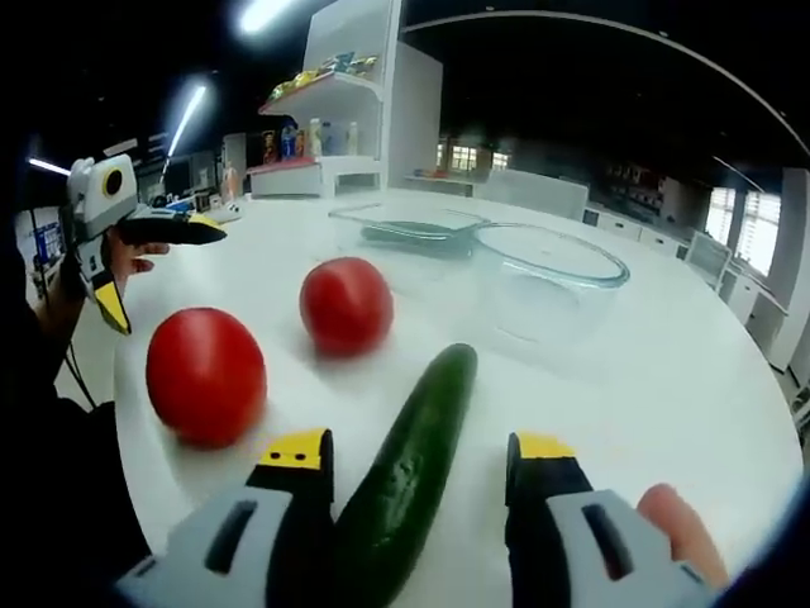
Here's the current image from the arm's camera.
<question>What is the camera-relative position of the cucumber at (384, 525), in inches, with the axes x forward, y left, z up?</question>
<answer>(2.5, 0.4, -2.7)</answer>
